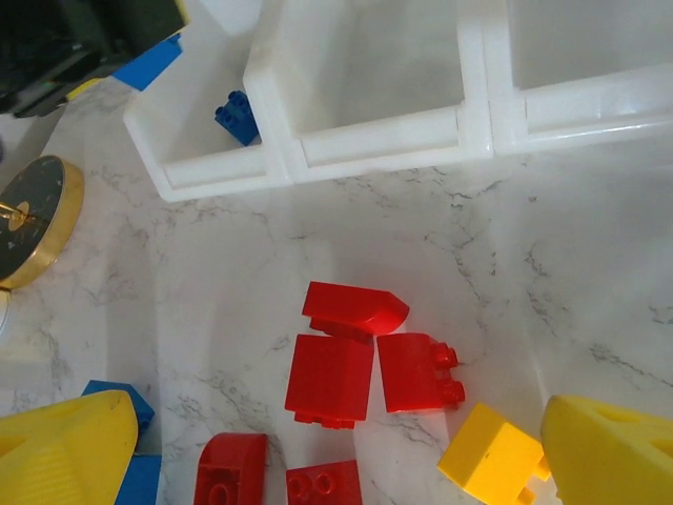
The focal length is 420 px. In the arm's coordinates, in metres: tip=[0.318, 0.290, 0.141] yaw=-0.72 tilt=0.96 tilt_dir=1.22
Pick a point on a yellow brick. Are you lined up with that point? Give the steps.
Yellow brick: at (492, 458)
Where the gripper would land if it went straight down: (446, 432)
Gap right in the image ≈ 0.016 m
Gap up in the image ≈ -0.010 m
Image right, in the arm's axes = (cos(yaw), sin(yaw)) = (cos(-0.72), sin(-0.72)) = (0.752, -0.659)
Image up, in the arm's axes = (-sin(yaw), cos(yaw)) = (0.659, 0.752)
Move = gap right · image right + gap up · image up = 0.016 · (0.752, -0.659) + (-0.010) · (0.659, 0.752) = (0.005, -0.018) m
Goal = tip + move = (0.318, 0.290) + (0.005, -0.018) = (0.323, 0.272) m
Distance to move = √(0.005² + (-0.018)²) = 0.019 m
Lined up (within 0.02 m)? 0.019 < 0.02, so yes
